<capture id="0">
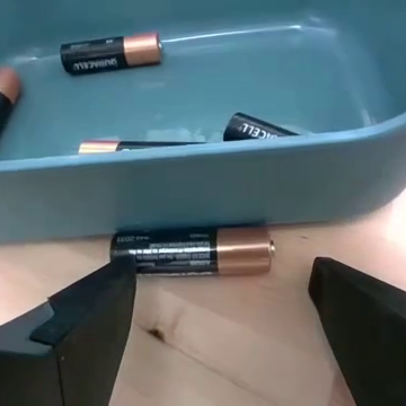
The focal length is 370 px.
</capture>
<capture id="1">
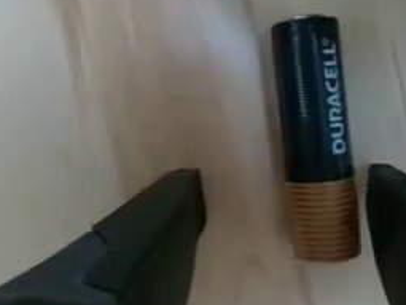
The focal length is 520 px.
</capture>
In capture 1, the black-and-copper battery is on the right.
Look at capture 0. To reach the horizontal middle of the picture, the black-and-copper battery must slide right.
